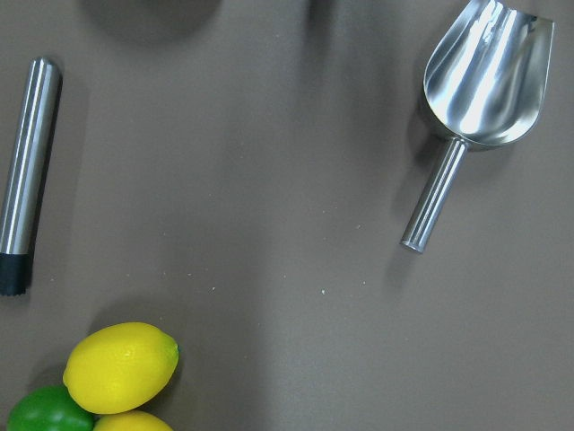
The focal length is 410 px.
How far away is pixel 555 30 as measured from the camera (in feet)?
1.20

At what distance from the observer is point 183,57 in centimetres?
37.3

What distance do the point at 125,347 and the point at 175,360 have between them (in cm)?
4.2

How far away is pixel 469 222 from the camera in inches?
14.37

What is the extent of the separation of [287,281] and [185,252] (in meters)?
0.09

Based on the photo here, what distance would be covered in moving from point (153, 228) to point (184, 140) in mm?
83

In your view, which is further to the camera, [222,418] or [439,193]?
[222,418]

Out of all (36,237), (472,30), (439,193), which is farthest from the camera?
(36,237)

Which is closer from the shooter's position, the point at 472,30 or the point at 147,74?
the point at 472,30

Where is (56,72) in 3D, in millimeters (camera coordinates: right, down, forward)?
(-204, -125, 363)

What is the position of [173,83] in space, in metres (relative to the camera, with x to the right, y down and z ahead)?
(-0.103, -0.118, 0.373)

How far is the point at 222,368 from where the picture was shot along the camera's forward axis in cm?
36.7

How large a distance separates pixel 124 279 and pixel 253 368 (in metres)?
0.14

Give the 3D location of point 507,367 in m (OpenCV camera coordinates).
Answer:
(0.192, 0.134, 0.362)

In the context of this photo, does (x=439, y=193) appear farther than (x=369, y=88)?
No

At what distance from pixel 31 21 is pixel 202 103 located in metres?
0.17

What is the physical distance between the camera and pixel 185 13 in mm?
374

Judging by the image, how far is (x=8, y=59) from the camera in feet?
1.24

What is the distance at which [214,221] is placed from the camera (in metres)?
0.37

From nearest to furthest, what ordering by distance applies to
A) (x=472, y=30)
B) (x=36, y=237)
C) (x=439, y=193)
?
(x=439, y=193), (x=472, y=30), (x=36, y=237)

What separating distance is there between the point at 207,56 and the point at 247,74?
3.9 centimetres

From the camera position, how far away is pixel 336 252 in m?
0.37

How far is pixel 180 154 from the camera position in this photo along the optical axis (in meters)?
0.37
